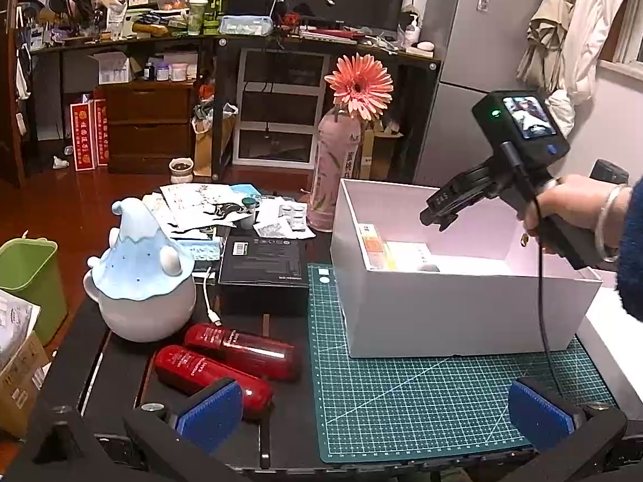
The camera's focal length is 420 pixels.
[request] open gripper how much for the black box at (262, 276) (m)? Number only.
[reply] 0.100
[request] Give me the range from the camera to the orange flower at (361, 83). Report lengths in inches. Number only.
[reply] 20.4
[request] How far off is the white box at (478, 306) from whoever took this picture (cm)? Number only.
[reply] 41.5
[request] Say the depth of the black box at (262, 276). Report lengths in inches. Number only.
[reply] 17.4
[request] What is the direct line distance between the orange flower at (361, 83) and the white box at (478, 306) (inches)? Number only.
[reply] 13.4
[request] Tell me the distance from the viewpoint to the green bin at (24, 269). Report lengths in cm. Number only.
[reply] 87.5
